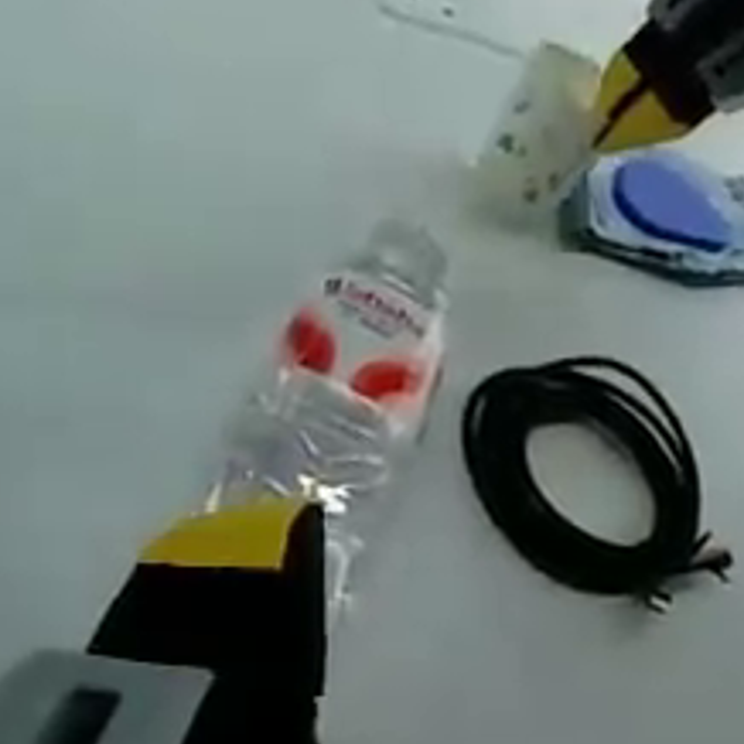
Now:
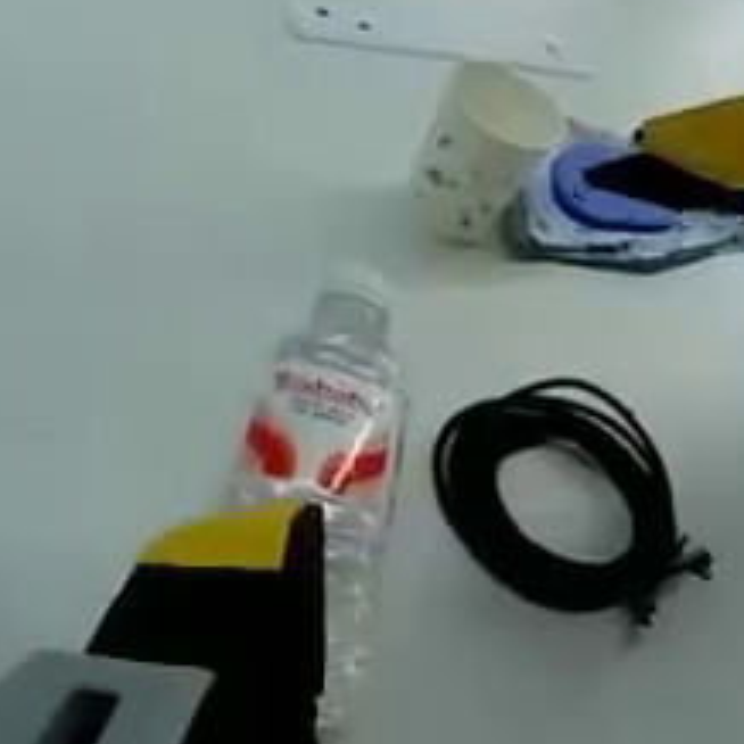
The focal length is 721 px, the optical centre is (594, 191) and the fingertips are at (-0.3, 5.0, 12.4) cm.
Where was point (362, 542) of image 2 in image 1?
[386, 463]
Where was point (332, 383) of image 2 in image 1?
[383, 298]
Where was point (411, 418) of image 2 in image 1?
[448, 364]
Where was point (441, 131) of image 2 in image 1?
[518, 99]
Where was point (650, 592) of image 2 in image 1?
[667, 582]
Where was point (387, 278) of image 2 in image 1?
[444, 233]
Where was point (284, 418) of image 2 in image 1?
[329, 318]
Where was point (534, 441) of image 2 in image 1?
[565, 417]
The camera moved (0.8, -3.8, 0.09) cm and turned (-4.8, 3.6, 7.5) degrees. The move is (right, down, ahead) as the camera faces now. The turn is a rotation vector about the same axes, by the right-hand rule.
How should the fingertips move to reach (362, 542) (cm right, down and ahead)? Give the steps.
Same point in image 1: (386, 463)
Lens distortion: too large to triangulate
Depth ~ 18.7 cm
Right of the camera ~ -6.9 cm
Down from the camera ~ 10.4 cm
From the fingertips = (right, down, depth) - fingertips = (-6.9, 10.4, 18.7) - (-0.3, 5.0, 12.4) = (-6.6, 5.4, 6.3) cm
Is that point where the fingertips would close? no
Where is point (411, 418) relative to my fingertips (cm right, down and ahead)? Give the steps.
Same point in image 1: (448, 364)
Lens distortion: large, but it has little effect on this depth
Without the rotation = (448, 364) rotated by (4.8, -3.6, -7.5) degrees = (423, 324)
Parallax in y = 324 - 418 = -94 px
Pixels from centre = 324 - 191 = 133 px
Depth = (focal length * move down - pixels from centre * move ahead) / parallax = (721 * (-3.8) - 133 * 0.09) / (-94) = (-2739.8 - 11.97) / (-94) = -2751.77 / (-94) = 29.3 cm
Right of the camera ~ -7.9 cm
Down from the camera ~ 9.8 cm
From the fingertips = (right, down, depth) - fingertips = (-7.9, 9.8, 29.3) - (-0.3, 5.0, 12.4) = (-7.6, 4.8, 16.9) cm
Is that point where the fingertips would close? no
